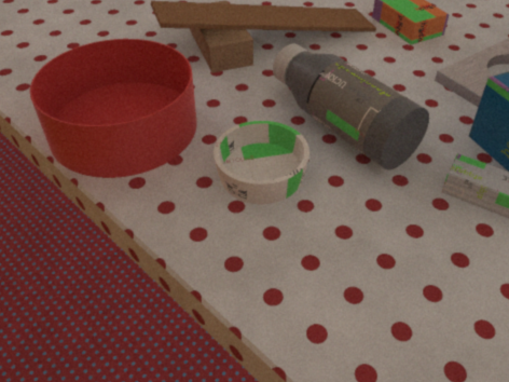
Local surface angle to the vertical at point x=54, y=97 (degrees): 1
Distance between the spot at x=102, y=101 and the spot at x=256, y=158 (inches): 5.0
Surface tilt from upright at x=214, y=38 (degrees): 90
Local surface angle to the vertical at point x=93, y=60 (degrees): 1
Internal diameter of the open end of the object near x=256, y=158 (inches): 2.1
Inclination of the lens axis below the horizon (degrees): 46
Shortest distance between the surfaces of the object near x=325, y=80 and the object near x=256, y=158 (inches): 0.9
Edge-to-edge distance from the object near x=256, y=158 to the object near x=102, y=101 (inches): 1.1
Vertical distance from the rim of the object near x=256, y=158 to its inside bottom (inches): 0.6
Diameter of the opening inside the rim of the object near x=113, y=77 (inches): 3.9
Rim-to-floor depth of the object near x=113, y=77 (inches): 1.4
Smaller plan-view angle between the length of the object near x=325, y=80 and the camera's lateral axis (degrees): 52
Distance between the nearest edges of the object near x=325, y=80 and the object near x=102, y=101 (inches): 2.4
